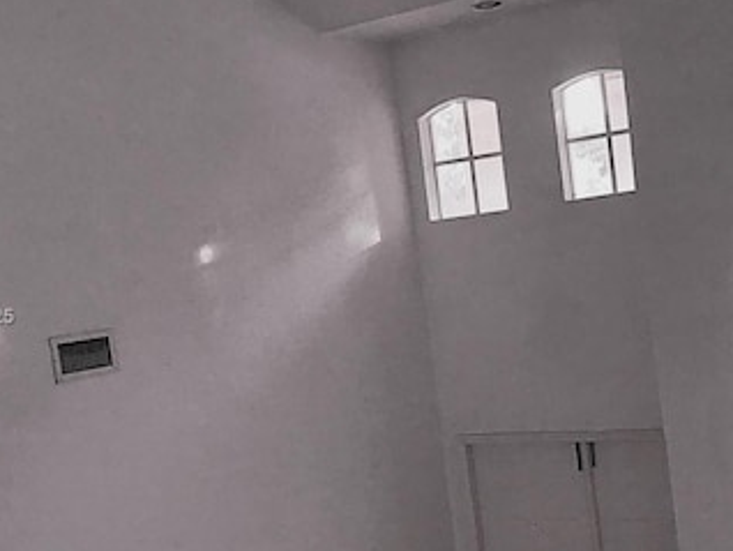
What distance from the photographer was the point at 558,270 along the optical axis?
622 centimetres

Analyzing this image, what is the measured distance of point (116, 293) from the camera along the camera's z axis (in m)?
4.81

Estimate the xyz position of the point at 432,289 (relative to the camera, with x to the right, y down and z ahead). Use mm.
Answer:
(384, 81, 6676)

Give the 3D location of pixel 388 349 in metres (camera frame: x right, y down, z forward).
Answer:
(0.12, 0.41, 6.38)

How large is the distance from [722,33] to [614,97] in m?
1.17

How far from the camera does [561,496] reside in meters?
6.44

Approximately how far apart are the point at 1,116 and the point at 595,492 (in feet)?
12.2

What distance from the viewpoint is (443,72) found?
21.4ft

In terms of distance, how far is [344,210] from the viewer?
6.16 metres

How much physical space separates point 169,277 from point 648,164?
220 centimetres

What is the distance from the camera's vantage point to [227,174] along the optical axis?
17.8 ft

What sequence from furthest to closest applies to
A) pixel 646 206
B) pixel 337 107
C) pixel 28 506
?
pixel 337 107
pixel 646 206
pixel 28 506

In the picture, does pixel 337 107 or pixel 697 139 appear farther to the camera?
pixel 337 107

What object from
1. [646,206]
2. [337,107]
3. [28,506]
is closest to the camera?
[28,506]

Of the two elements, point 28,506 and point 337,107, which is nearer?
point 28,506

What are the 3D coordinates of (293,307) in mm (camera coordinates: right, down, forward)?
(-356, 162, 5751)

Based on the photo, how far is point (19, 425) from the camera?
4.32m

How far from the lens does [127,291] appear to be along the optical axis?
4.86 m

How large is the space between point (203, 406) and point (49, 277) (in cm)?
97

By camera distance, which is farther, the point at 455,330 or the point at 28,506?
the point at 455,330

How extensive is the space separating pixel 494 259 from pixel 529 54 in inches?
44.8

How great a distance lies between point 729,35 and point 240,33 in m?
2.27

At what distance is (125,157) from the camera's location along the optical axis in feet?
16.2
